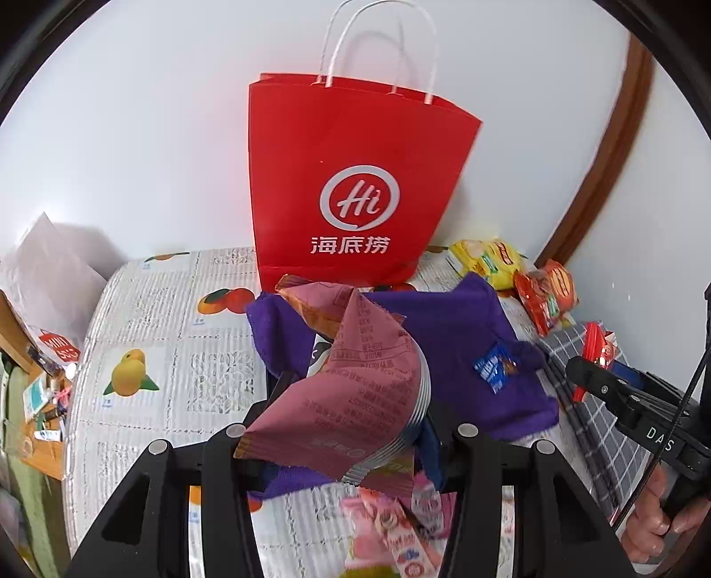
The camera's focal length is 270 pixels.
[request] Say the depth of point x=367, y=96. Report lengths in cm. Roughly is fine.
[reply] 18 centimetres
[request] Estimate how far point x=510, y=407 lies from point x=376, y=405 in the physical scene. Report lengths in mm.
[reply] 315 millimetres
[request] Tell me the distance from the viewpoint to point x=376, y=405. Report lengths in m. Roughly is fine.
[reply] 0.07 metres
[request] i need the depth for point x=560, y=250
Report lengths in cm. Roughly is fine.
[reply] 56 centimetres
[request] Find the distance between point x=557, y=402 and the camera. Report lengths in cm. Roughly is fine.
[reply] 28 centimetres
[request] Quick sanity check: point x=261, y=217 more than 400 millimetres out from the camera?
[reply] No
